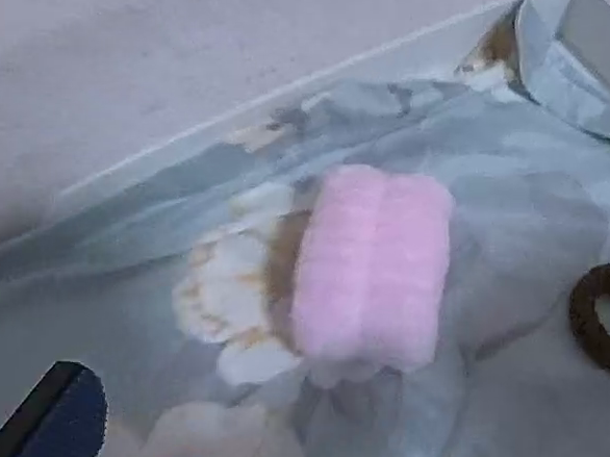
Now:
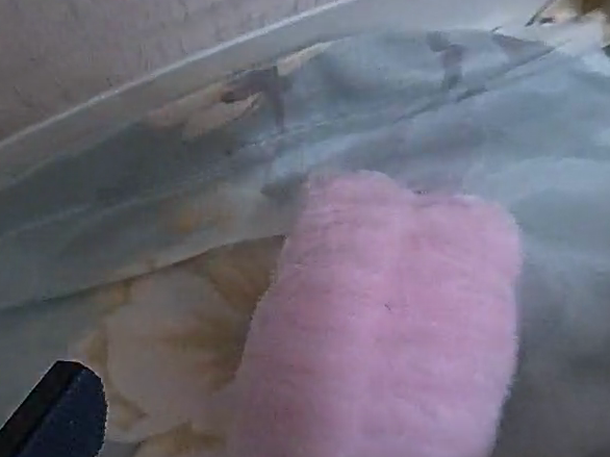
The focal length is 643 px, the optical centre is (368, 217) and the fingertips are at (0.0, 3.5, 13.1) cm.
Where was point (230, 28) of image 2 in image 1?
[272, 84]
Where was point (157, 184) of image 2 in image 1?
[228, 182]
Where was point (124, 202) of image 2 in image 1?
[206, 194]
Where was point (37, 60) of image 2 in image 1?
[157, 108]
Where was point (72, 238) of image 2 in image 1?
[172, 219]
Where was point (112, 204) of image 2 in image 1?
[199, 196]
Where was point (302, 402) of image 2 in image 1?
[324, 309]
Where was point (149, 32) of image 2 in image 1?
[225, 89]
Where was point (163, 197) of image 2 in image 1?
[231, 190]
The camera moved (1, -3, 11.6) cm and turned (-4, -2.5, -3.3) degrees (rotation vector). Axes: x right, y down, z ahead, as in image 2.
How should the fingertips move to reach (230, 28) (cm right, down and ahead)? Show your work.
Same point in image 1: (272, 84)
Lens distortion: small
With the camera's turn undone = (272, 84) rotated by (4, 2.5, 3.3) degrees = (308, 33)
Shift in x = 308 - 230 = 78 px
Pixels from centre = 308 - 368 = -60 px
Depth = (focal length * move right - pixels from centre * move ahead) / shift = (643 * 1 - (-60) * 11.6) / 78 = (643 - (-696)) / 78 = 1339 / 78 = 17.2 cm
Right of the camera: about -3.9 cm
Down from the camera: about -5.3 cm
From the fingertips = (right, down, depth) - fingertips = (-3.9, -5.3, 17.2) - (0.0, 3.5, 13.1) = (-3.9, -8.8, 4.1) cm
Between the fingers? no
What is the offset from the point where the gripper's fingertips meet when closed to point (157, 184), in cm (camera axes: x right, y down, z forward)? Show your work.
Same point in image 1: (228, 182)
Lens distortion: small
With the camera's turn undone = (228, 182) rotated by (4, 2.5, 3.3) degrees = (260, 130)
Shift in x = 260 - 157 = 103 px
Pixels from centre = 260 - 368 = -108 px
Depth = (focal length * move right - pixels from centre * move ahead) / shift = (643 * 1 - (-108) * 11.6) / 103 = (643 - (-1252.8)) / 103 = 1895.8 / 103 = 18.4 cm
Right of the camera: about -6.2 cm
Down from the camera: about -1.0 cm
From the fingertips = (right, down, depth) - fingertips = (-6.2, -1.0, 18.4) - (0.0, 3.5, 13.1) = (-6.2, -4.5, 5.3) cm
Between the fingers? no
